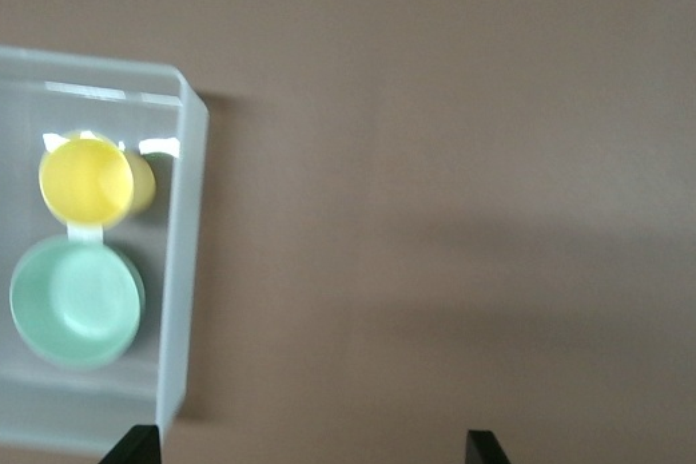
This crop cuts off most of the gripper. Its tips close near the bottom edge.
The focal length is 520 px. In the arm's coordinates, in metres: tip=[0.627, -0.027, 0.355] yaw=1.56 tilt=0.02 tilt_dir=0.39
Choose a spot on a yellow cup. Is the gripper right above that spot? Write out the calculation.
Yellow cup: pixel (91, 183)
Spot straight below the gripper: (335, 289)
Error right in the picture ≈ -0.221 m
Error up in the picture ≈ 0.107 m
Picture right, in the arm's axes = (cos(yaw), sin(yaw)) = (cos(1.56), sin(1.56)) = (0.011, 1.000)
Picture up, in the arm's axes = (-sin(yaw), cos(yaw)) = (-1.000, 0.011)
Move = error right · picture right + error up · picture up = -0.221 · (0.011, 1.000) + 0.107 · (-1.000, 0.011) = (-0.109, -0.220) m
Target = tip + move = (0.627, -0.027) + (-0.109, -0.220) = (0.518, -0.247) m
Distance to move = √((-0.109)² + (-0.220)²) = 0.246 m
Lined up (within 0.02 m)? 0.246 ≥ 0.02, so no
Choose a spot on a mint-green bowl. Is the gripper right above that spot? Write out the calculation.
Mint-green bowl: pixel (76, 300)
Spot straight below the gripper: (335, 289)
Error right in the picture ≈ -0.258 m
Error up in the picture ≈ -0.006 m
Picture right, in the arm's axes = (cos(yaw), sin(yaw)) = (cos(1.56), sin(1.56)) = (0.011, 1.000)
Picture up, in the arm's axes = (-sin(yaw), cos(yaw)) = (-1.000, 0.011)
Move = error right · picture right + error up · picture up = -0.258 · (0.011, 1.000) + (-0.006) · (-1.000, 0.011) = (0.003, -0.258) m
Target = tip + move = (0.627, -0.027) + (0.003, -0.258) = (0.630, -0.285) m
Distance to move = √(0.003² + (-0.258)²) = 0.258 m
Lined up (within 0.02 m)? 0.258 ≥ 0.02, so no
